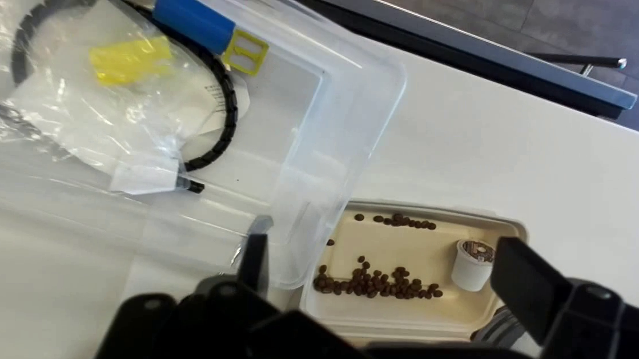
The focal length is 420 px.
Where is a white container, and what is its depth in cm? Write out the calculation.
Position in the image: (469, 273)
Edge pixels: (467, 290), (477, 241)
Apparent size = sqrt((477 - 467)^2 + (290 - 241)^2) = 50 px
True size ≈ 6.0 cm
Depth = focal length * true size / apparent size = 420 * 6.0 / 50 = 50.4 cm
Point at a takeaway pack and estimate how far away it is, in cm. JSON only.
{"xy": [395, 317], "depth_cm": 52.3}
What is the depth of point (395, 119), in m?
0.43
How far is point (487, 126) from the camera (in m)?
0.45
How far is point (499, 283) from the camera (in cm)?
15.5
